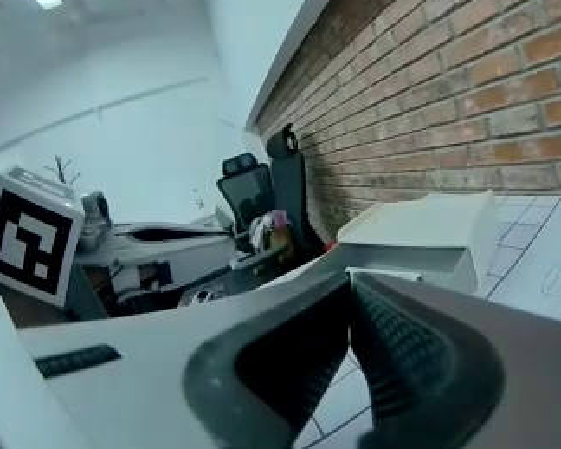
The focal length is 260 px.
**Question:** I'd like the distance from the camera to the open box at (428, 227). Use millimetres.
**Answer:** 349 mm

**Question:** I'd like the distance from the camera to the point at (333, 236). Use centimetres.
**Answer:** 176.2 cm

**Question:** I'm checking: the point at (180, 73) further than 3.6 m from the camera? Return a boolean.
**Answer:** false

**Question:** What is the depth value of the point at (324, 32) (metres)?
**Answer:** 0.807 m

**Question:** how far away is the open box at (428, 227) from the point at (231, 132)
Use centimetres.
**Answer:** 281.4 cm

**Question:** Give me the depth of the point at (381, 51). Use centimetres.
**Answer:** 58.6 cm

